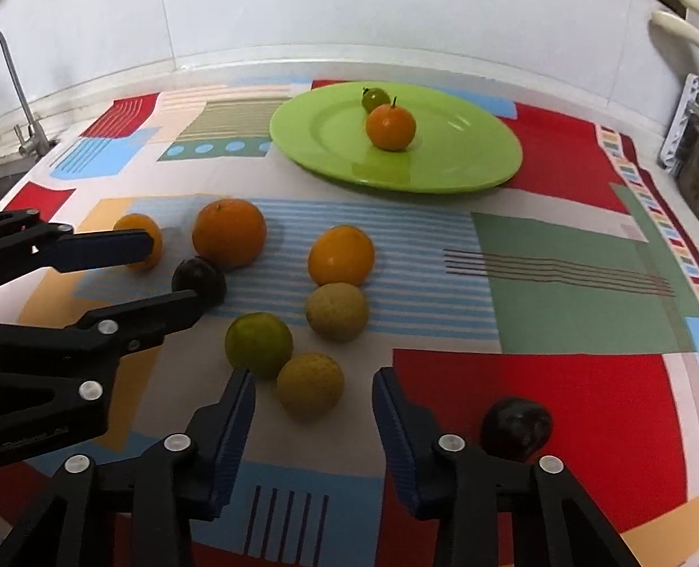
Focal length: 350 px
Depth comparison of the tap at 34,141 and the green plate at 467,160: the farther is the tap.
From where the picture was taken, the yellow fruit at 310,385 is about 0.12 m away.
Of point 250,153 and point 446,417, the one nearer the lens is point 446,417.
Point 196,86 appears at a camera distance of 0.36 m.
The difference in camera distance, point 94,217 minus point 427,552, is 0.12 m.
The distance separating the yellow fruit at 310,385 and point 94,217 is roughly 0.23 m.
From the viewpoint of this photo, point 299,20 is 0.31 m away.
